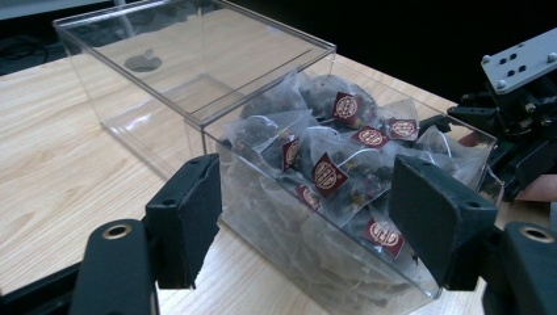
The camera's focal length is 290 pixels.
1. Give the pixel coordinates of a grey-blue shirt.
The camera can't see the grey-blue shirt from here.
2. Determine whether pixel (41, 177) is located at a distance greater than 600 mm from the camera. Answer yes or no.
no
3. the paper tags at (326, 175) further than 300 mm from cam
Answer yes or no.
no
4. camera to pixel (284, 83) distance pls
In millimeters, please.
209 mm
